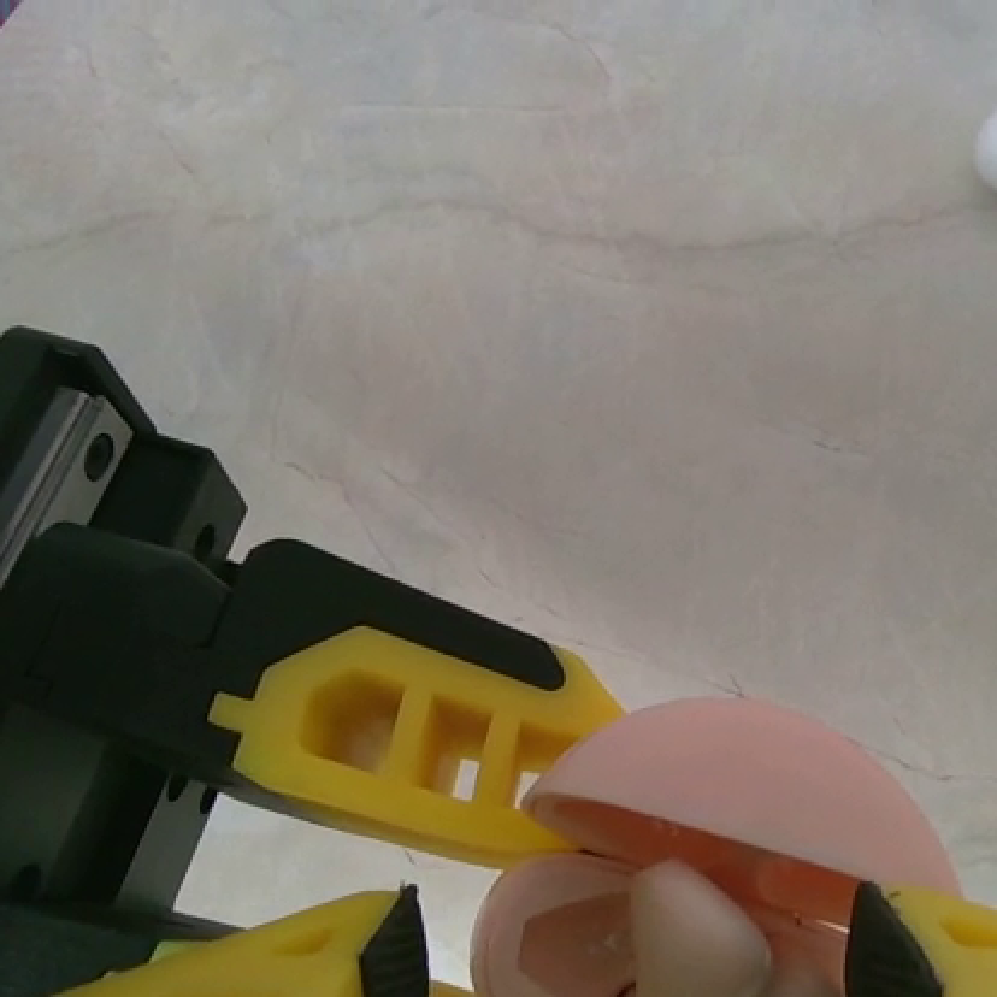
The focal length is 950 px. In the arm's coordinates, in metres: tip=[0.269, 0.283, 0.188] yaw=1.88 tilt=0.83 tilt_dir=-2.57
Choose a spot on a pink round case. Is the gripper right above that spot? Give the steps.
Pink round case: at (740, 771)
Where the gripper would land: (651, 936)
Offset right in the picture ~ 0.010 m
Offset up in the picture ~ 0.016 m
Picture right, in the arm's axes = (cos(yaw), sin(yaw)) = (cos(1.88), sin(1.88)) = (-0.304, 0.953)
Picture up, in the arm's axes = (-sin(yaw), cos(yaw)) = (-0.953, -0.304)
Move = offset right * picture right + offset up * picture up = 0.010 * (-0.304, 0.953) + 0.016 * (-0.953, -0.304) = (-0.018, 0.005) m
Goal = tip + move = (0.269, 0.283) + (-0.018, 0.005) = (0.251, 0.288) m
Length of the move = sqrt((-0.018)**2 + 0.005**2) = 0.019 m
Lined up (within 0.02 m)? 0.019 < 0.02, so yes
